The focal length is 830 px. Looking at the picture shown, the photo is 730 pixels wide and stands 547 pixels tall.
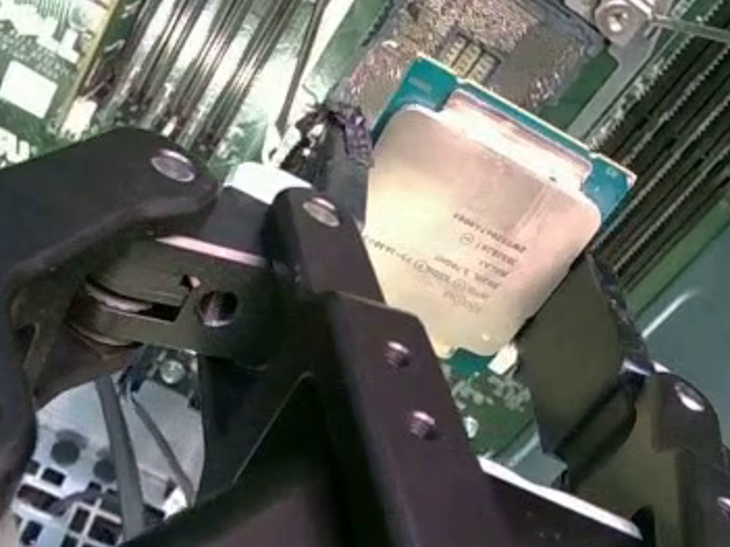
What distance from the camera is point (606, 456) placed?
116 mm

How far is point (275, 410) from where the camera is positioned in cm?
9.1

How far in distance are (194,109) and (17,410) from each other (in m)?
0.169

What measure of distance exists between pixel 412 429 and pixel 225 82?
6.38 inches

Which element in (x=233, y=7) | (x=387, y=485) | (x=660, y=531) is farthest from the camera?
(x=233, y=7)

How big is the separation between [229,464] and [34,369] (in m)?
0.024

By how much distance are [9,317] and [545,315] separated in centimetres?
10.3

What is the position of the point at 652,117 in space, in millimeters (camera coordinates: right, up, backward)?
(76, 41, -215)

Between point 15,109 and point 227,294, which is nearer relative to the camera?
point 227,294

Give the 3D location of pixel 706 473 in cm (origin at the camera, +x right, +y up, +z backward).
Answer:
(4.0, -2.4, -9.5)

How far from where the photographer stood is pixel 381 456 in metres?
0.071

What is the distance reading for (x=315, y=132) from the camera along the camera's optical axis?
0.477ft

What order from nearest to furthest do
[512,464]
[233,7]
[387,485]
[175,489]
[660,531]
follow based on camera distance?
[387,485]
[660,531]
[233,7]
[512,464]
[175,489]

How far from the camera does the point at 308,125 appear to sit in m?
0.149

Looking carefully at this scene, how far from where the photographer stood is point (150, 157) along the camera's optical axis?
105 mm

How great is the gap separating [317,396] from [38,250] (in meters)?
0.031

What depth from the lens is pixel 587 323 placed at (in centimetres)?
13.8

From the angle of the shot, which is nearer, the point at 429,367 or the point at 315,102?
the point at 429,367

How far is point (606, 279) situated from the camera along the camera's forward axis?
144 millimetres

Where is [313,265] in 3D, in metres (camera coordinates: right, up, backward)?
(-0.006, 0.001, -0.098)

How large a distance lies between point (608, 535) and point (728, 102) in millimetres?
163

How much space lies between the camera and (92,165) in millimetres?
98

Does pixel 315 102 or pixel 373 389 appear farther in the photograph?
pixel 315 102
